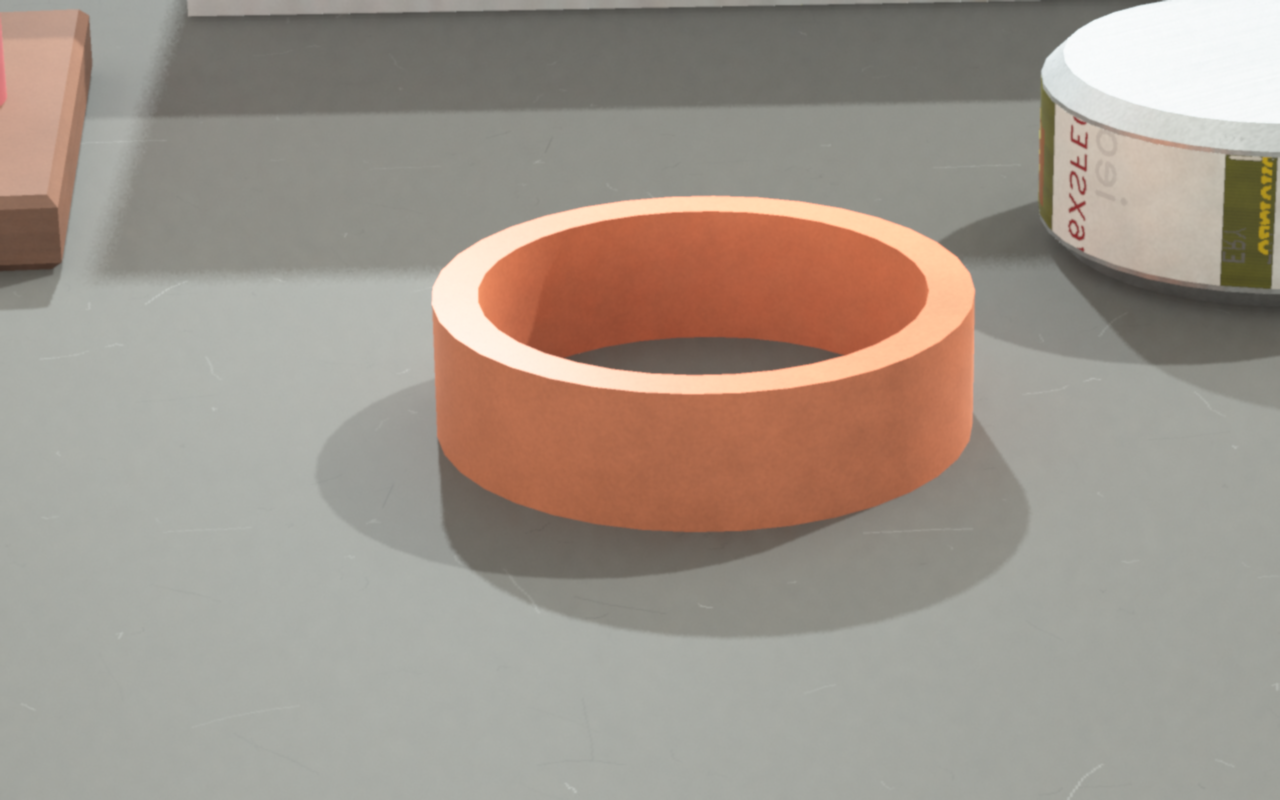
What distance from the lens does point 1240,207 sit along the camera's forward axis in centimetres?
72.2

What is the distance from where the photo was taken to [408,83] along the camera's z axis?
2.826ft

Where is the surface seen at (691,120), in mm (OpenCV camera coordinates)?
(11, -58, 836)

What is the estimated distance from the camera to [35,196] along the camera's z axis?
757 millimetres

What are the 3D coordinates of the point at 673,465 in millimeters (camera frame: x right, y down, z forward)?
(5, 10, 645)

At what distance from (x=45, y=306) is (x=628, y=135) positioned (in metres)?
0.140

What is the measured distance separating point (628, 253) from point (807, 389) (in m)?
0.084

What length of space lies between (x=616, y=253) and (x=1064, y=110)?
0.090 m

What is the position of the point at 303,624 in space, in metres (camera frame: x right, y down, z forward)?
(-0.052, 0.034, 0.620)

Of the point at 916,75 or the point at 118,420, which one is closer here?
the point at 118,420

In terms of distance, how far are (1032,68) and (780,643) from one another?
281 mm

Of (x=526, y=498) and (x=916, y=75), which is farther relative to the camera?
(x=916, y=75)

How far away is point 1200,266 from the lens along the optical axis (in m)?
0.729

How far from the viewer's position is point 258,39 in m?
0.891

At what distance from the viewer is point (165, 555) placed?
64.4cm

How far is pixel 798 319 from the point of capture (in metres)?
0.720

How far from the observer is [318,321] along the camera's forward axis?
73.6cm

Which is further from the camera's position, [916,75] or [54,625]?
[916,75]

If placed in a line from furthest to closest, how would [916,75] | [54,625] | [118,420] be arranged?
1. [916,75]
2. [118,420]
3. [54,625]

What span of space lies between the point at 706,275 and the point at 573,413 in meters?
0.082

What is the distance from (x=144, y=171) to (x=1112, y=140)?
0.662 ft

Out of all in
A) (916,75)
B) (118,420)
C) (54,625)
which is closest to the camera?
(54,625)

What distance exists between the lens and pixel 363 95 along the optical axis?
0.855m
